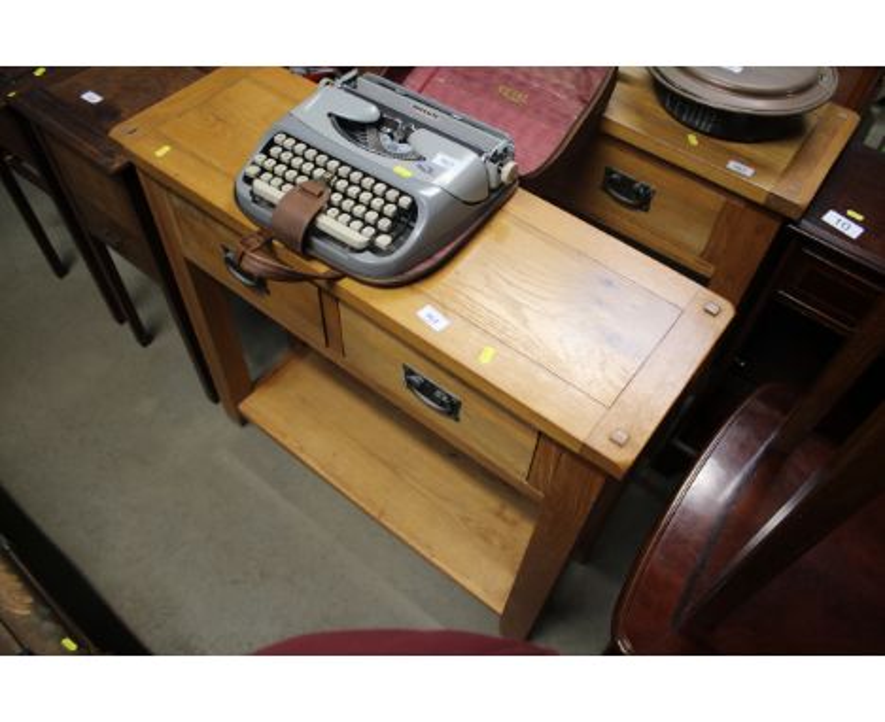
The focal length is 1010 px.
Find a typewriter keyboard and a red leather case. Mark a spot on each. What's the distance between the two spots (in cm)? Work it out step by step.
Typewriter keyboard: at (348, 197), depth ≈ 106.4 cm
Red leather case: at (522, 106), depth ≈ 127.1 cm
Gap in the image plane ≈ 24.9 cm
Depth gap = 127.1 − 106.4 = 20.7 cm
Straight-line distance = √(gap in the image plane² + depth gap²) = √(24.9² + 20.7²) = 32.4 cm
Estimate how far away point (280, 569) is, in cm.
151.0
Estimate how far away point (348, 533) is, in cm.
155.3
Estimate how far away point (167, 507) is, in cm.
156.9
